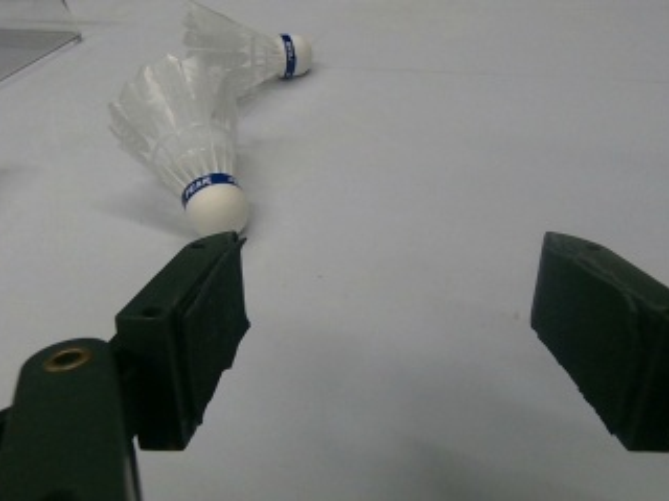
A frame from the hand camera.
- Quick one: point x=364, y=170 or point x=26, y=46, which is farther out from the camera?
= point x=26, y=46
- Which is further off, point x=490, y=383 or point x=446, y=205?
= point x=446, y=205
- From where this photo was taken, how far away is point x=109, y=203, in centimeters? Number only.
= 23.8
